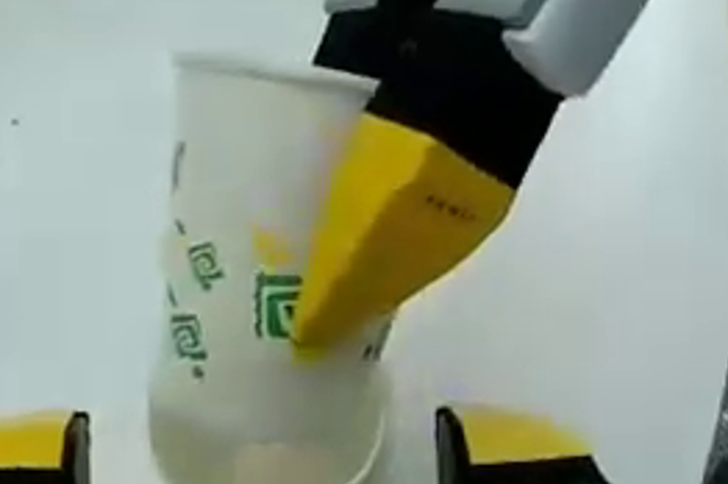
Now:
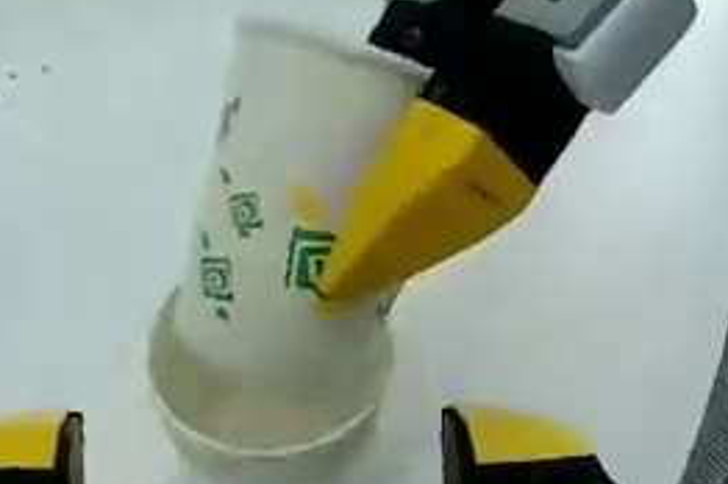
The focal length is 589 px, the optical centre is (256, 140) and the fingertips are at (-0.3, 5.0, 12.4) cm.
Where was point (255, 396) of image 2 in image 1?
[248, 455]
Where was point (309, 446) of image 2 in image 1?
out of view
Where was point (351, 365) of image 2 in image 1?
[346, 410]
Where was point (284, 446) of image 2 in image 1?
out of view
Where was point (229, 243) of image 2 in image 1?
[194, 298]
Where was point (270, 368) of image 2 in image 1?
[258, 425]
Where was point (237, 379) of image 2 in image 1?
[226, 439]
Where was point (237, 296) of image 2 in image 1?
[210, 353]
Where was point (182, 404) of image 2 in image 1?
[177, 470]
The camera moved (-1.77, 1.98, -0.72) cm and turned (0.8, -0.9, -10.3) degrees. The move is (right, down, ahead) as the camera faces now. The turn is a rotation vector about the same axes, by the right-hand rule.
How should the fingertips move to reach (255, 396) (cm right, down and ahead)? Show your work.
Same point in image 1: (248, 455)
Lens distortion: too large to triangulate
Depth ≈ 14.7 cm
Right of the camera ≈ 0.0 cm
Down from the camera ≈ 6.9 cm
From the fingertips = (right, down, depth) - fingertips = (0.0, 6.9, 14.7) - (-0.3, 5.0, 12.4) = (0.3, 1.9, 2.3) cm
Is that point where the fingertips would close? no
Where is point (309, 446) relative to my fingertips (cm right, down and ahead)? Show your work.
Same point in image 1: out of view, so can't triangulate
Depth ≈ 14.8 cm
Right of the camera ≈ 1.5 cm
Down from the camera ≈ 8.5 cm
From the fingertips = (right, down, depth) - fingertips = (1.5, 8.5, 14.8) - (-0.3, 5.0, 12.4) = (1.8, 3.5, 2.4) cm
Is that point where the fingertips would close? no
